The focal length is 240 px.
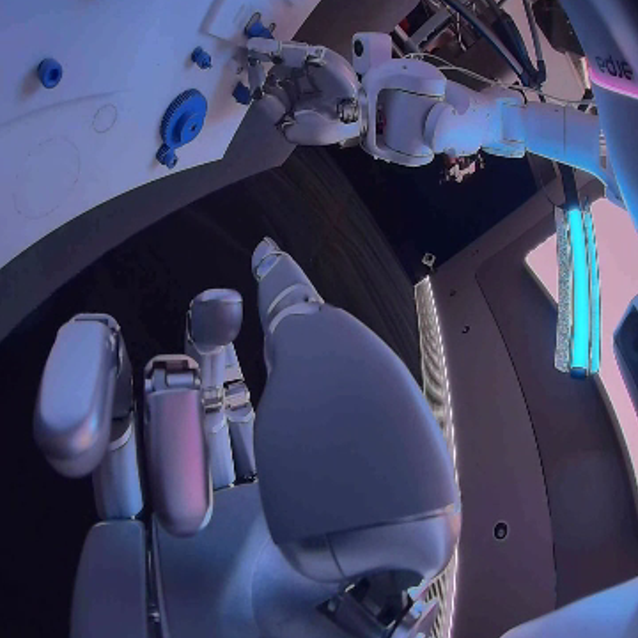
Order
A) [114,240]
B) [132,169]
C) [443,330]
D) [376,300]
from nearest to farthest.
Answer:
1. [132,169]
2. [114,240]
3. [376,300]
4. [443,330]

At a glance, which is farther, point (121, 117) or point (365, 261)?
point (365, 261)

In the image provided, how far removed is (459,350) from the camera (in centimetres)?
183.1

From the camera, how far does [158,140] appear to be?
19.7cm

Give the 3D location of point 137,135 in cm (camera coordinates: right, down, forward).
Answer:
(-16.8, -15.1, 16.3)

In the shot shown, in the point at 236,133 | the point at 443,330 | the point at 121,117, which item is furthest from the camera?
the point at 443,330

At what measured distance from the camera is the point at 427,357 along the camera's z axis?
6.559 ft

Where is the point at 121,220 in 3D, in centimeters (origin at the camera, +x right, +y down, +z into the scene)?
(-25.1, -11.1, 23.1)

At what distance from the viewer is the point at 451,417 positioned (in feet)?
4.948

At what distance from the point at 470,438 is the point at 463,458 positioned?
0.117m

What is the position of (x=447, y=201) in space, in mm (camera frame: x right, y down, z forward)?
(1489, -1071, 2464)

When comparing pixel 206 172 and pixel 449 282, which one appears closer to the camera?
pixel 206 172

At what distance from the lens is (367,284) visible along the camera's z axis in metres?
1.710

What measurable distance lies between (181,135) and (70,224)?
14.1 centimetres

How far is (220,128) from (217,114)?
0.122 feet

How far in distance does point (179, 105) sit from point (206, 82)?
0.046 m

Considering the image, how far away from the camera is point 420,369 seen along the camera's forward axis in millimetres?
1953

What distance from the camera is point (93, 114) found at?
0.102m

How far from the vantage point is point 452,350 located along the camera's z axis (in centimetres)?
187.7

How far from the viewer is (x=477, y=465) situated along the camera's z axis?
119.4 cm

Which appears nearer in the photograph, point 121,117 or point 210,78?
point 121,117

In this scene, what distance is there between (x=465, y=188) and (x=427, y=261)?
2.705ft

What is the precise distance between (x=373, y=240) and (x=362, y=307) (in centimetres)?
104.7
